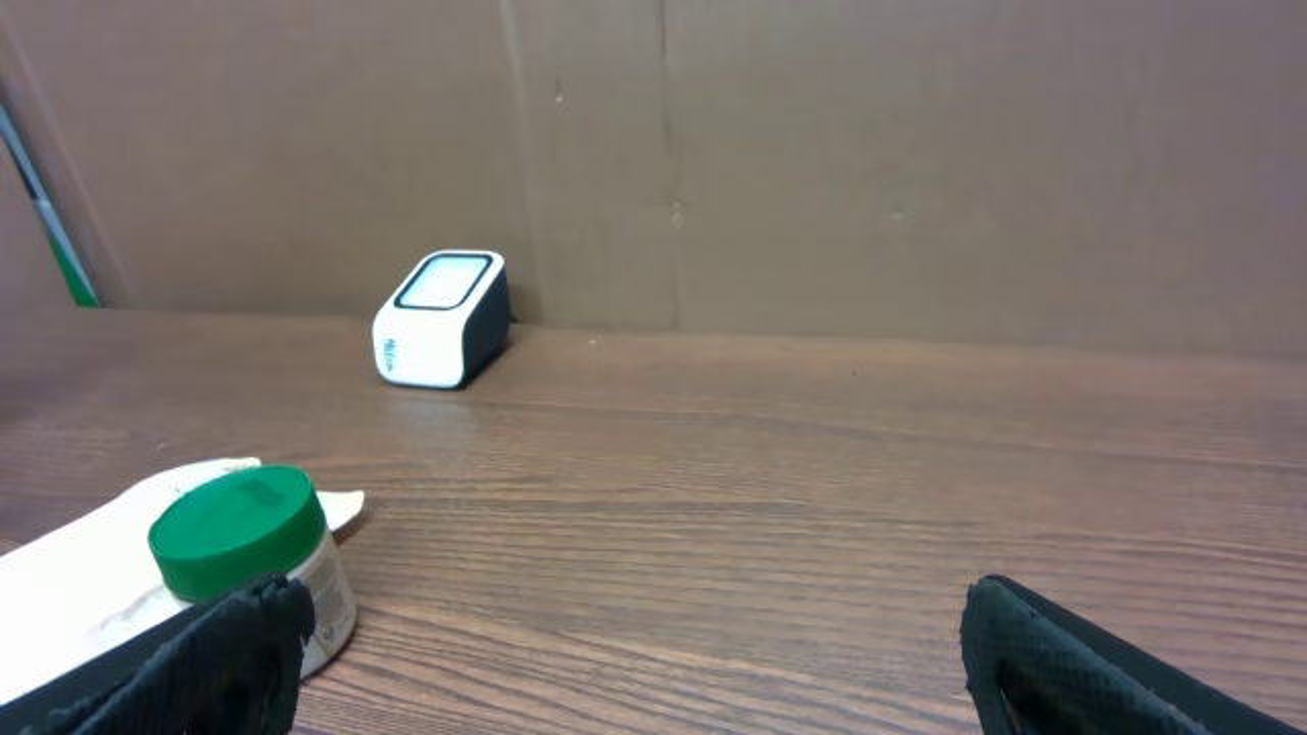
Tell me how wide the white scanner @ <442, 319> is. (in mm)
Maybe 121 millimeters.
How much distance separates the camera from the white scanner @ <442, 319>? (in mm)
Roughly 556 millimeters from the viewpoint.
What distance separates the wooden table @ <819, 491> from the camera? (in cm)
It's roughly 41.2 centimeters from the lens.
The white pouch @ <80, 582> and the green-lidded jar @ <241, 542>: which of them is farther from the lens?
It's the white pouch.
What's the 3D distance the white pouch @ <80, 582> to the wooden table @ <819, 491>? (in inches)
The distance is about 15.8 inches.
